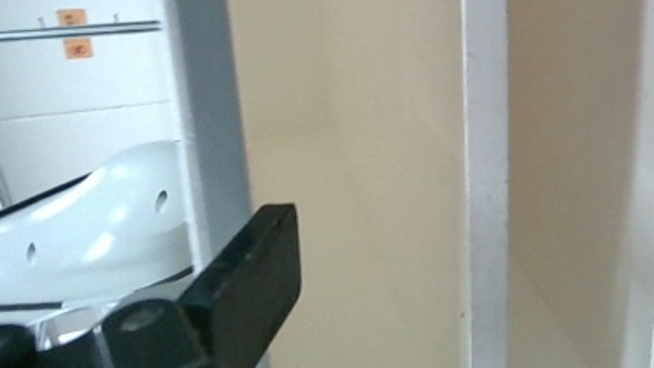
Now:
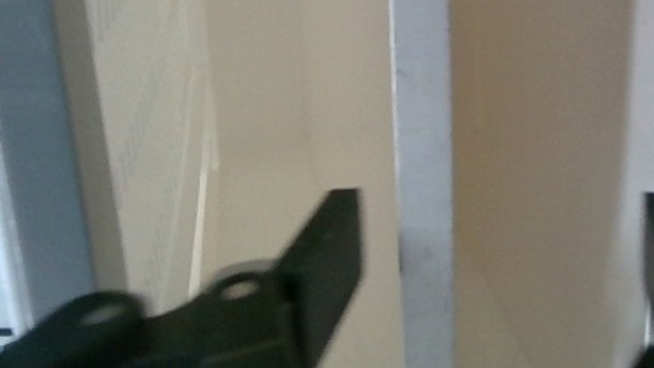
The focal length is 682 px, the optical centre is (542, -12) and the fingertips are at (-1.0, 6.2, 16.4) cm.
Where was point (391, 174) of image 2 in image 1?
[456, 161]
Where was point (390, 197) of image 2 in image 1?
[450, 183]
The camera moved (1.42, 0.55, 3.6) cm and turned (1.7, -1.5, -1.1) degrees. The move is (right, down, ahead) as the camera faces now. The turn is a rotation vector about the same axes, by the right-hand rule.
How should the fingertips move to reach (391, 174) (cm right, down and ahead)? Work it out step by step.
In image 1: (456, 161)
Lens distortion: small
Without the rotation = (456, 161) rotated by (-1.7, 1.5, 1.1) degrees = (470, 181)
Shift in x = 470 - 391 = 79 px
Pixels from centre = 470 - 542 = -72 px
Depth = (focal length * move right - pixels from centre * move ahead) / shift = (682 * 1.42 - (-72) * 3.6) / 79 = (968.44 - (-259.2)) / 79 = 1227.64 / 79 = 15.5 cm
Right of the camera = (x - centre x) * depth / focal length = (391 - 542) * 15.5 / 682 = -3.4 cm
Down from the camera = (y - centre y) * depth / focal length = (174 - (-12)) * 15.5 / 682 = 4.2 cm
Offset = (right, down, depth) - fingertips = (-3.4, 4.2, 15.5) - (-1.0, 6.2, 16.4) = (-2.4, -2.0, -0.9) cm
Between the fingers? no
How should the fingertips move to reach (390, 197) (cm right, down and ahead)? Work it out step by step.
In image 1: (450, 183)
Lens distortion: small
Without the rotation = (450, 183) rotated by (-1.7, 1.5, 1.1) degrees = (463, 203)
Shift in x = 463 - 390 = 73 px
Pixels from centre = 463 - 542 = -79 px
Depth = (focal length * move right - pixels from centre * move ahead) / shift = (682 * 1.42 - (-79) * 3.6) / 73 = (968.44 - (-284.4)) / 73 = 1252.84 / 73 = 17.2 cm
Right of the camera = (x - centre x) * depth / focal length = (390 - 542) * 17.2 / 682 = -3.8 cm
Down from the camera = (y - centre y) * depth / focal length = (197 - (-12)) * 17.2 / 682 = 5.3 cm
Offset = (right, down, depth) - fingertips = (-3.8, 5.3, 17.2) - (-1.0, 6.2, 16.4) = (-2.8, -0.9, 0.8) cm
Between the fingers? maybe
